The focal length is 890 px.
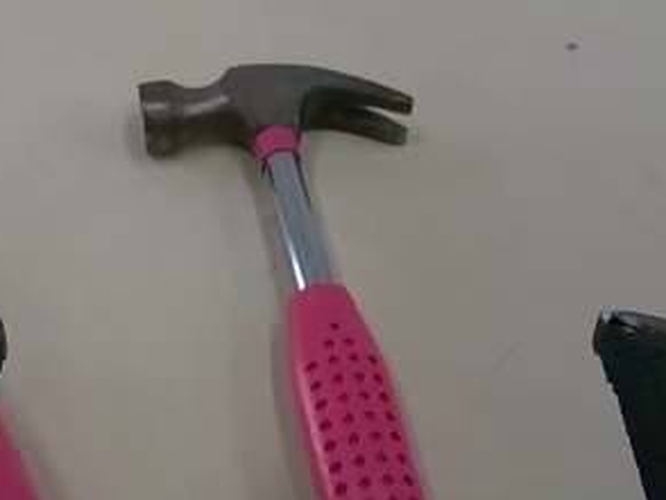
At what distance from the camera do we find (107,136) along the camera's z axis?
242 mm

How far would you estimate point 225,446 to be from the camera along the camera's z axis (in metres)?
0.19

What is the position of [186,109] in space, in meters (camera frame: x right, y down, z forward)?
(-0.040, -0.038, 0.234)

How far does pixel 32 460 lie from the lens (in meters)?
0.18

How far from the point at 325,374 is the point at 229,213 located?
6.0 cm

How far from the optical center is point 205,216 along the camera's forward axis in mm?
227

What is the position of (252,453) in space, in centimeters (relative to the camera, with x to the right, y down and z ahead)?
(-1.8, 4.3, 18.7)

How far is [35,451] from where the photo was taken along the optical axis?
0.18m

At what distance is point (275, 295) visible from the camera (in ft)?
0.70

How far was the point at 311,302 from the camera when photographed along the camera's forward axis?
0.20m

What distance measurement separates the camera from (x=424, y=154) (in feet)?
0.80

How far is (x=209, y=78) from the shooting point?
0.854ft

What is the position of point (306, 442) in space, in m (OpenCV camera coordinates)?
(-0.006, 0.039, 0.178)
